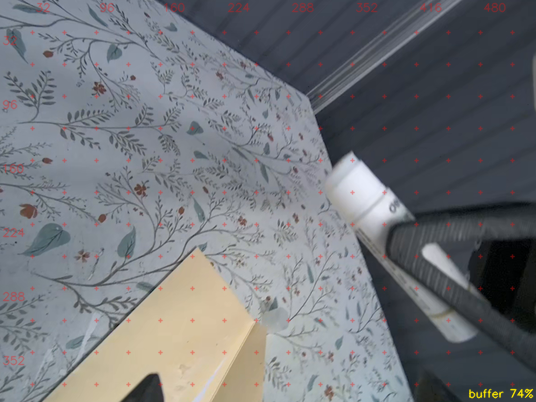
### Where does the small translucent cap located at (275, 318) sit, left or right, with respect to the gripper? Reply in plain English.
left

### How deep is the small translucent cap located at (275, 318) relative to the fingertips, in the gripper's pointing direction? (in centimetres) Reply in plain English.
Still 22.1 cm.

